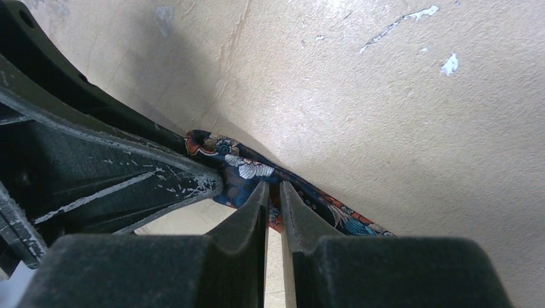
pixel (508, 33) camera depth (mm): 93
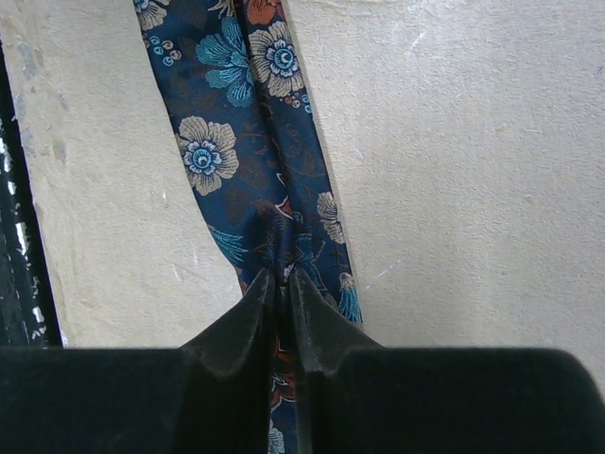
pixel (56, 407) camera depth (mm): 30
